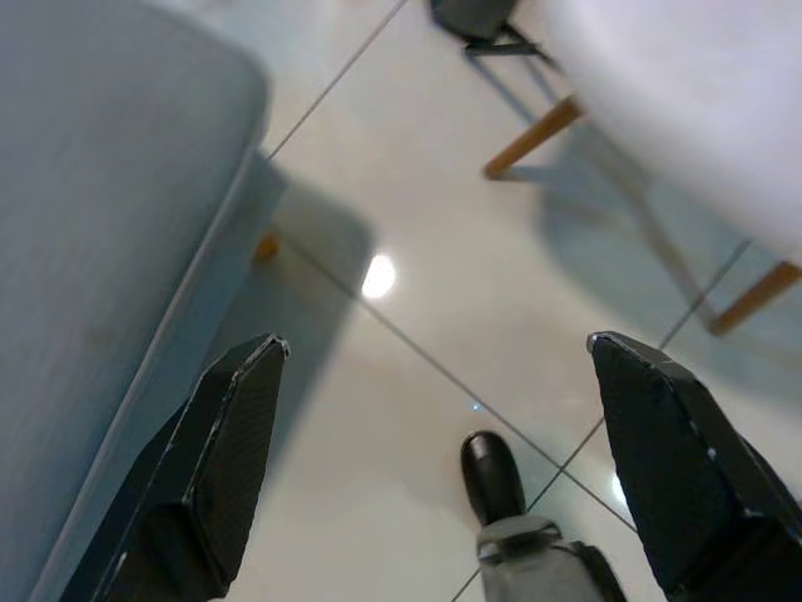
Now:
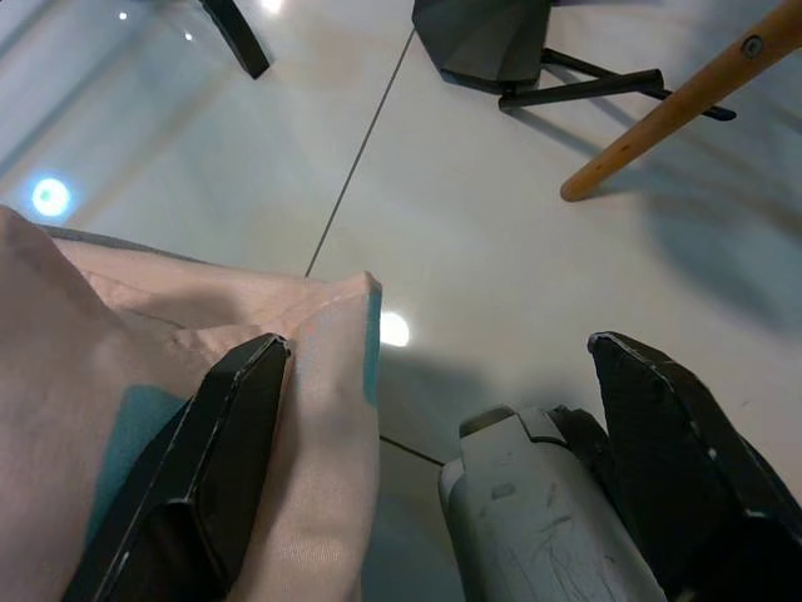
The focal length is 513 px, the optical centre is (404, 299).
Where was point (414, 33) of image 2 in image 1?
out of view
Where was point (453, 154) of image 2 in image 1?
[419, 77]
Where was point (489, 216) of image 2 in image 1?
[429, 127]
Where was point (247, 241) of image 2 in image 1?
hidden
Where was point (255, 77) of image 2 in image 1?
out of view
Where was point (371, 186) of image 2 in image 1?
[355, 83]
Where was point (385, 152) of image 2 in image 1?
[372, 61]
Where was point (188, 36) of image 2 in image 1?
out of view
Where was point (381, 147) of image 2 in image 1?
[371, 57]
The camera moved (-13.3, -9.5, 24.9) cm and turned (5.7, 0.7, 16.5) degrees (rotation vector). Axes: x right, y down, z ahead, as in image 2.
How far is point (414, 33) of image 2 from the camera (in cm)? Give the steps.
Match in image 1: out of view, so can't triangulate
Estimated depth ≈ 63.9 cm
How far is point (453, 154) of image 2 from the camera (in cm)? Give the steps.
Match in image 1: (419, 77)
Lens distortion: small
With the camera's turn undone = (419, 77) rotated by (-5.7, -0.7, -16.5) degrees = (358, 140)
Parallax in x = 358 - 453 = -95 px
Pixels from centre = 358 - 404 = -46 px
Depth = (focal length × move right - pixels from centre × move ahead) / parallax = (513 × (-13.3) - (-46) × 24.9) / (-95) = (-6822.9 - (-1145.4)) / (-95) = -5677.5 / (-95) = 59.8 cm
